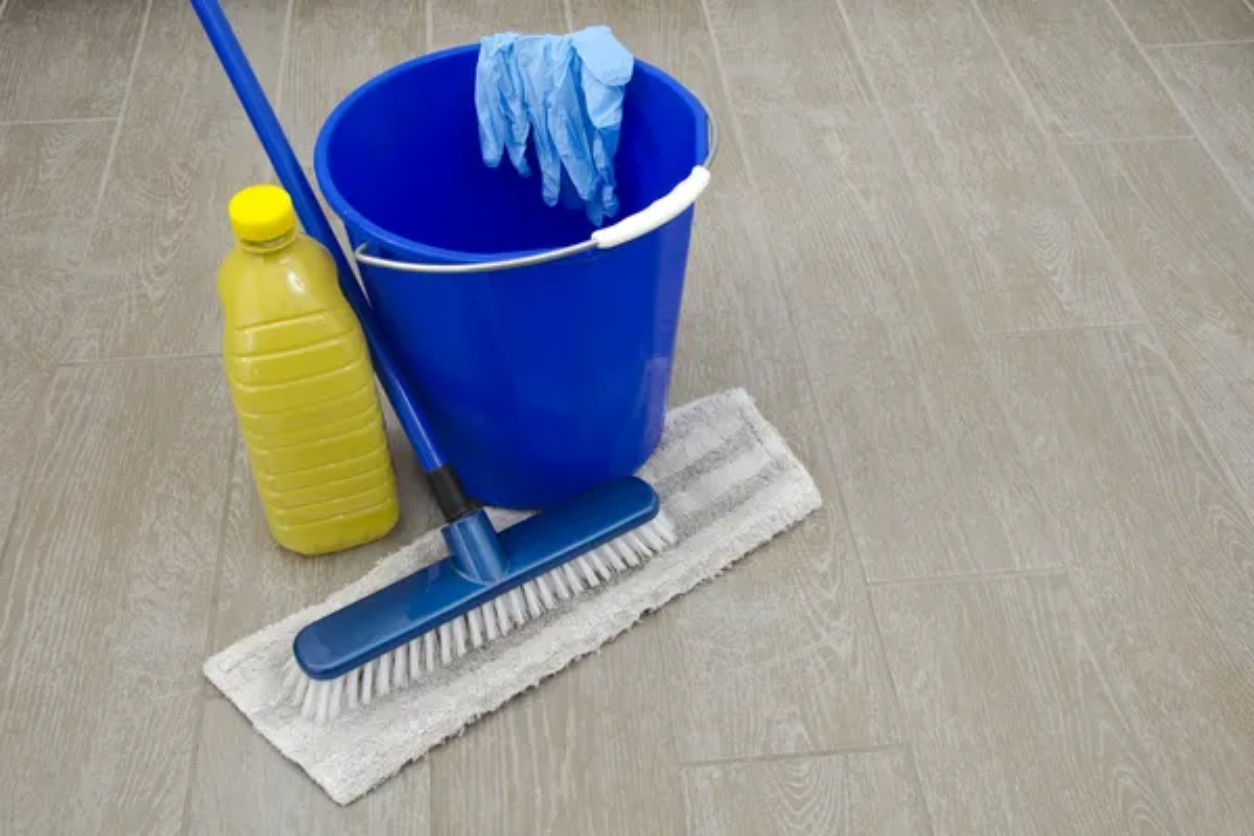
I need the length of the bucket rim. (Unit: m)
Roughly 0.27 m.
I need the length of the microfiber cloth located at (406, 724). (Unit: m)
Roughly 0.45 m.
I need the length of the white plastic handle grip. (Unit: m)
Roughly 0.09 m.
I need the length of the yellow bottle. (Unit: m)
Roughly 0.27 m.
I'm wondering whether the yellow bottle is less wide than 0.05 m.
No.
